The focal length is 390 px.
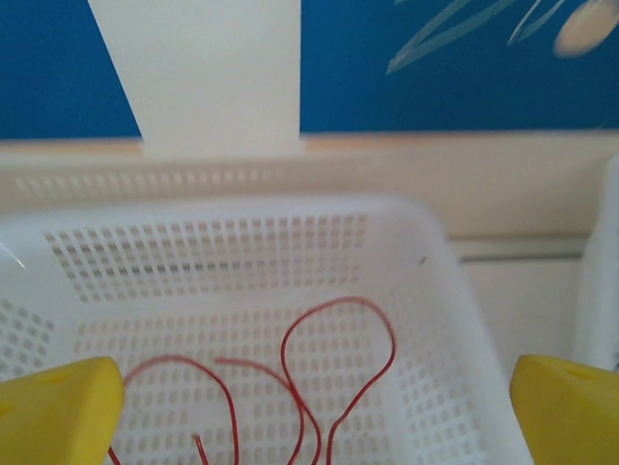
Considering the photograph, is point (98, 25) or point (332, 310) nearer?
point (98, 25)

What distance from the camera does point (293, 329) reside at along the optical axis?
339mm

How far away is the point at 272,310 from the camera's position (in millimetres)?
348

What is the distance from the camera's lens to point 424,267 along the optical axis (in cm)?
28.3

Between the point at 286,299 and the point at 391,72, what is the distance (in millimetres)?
207

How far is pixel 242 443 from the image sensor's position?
0.937 feet

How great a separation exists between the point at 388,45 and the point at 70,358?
344mm

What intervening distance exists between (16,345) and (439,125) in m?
0.37

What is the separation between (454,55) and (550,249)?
273 millimetres

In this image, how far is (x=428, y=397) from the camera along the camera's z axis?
0.27m

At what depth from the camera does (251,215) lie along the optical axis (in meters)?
0.30

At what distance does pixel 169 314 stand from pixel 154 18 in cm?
23.2

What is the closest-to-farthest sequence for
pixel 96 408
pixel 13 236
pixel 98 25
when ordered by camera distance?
pixel 96 408 < pixel 98 25 < pixel 13 236

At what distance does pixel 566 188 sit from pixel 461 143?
13.9 cm

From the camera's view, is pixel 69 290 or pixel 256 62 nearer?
pixel 256 62

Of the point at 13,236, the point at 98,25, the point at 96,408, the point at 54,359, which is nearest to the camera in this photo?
the point at 96,408

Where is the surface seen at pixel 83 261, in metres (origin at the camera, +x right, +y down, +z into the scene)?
(-0.183, 0.023, 0.311)

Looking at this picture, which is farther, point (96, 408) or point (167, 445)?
point (167, 445)

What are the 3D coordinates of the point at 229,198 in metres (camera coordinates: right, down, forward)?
(-0.063, -0.026, 0.302)

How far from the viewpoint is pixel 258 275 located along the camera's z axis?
342mm

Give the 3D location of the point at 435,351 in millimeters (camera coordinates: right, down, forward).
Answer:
(86, 82, 265)

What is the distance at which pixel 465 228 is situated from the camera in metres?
0.42

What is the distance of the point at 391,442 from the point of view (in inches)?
11.37
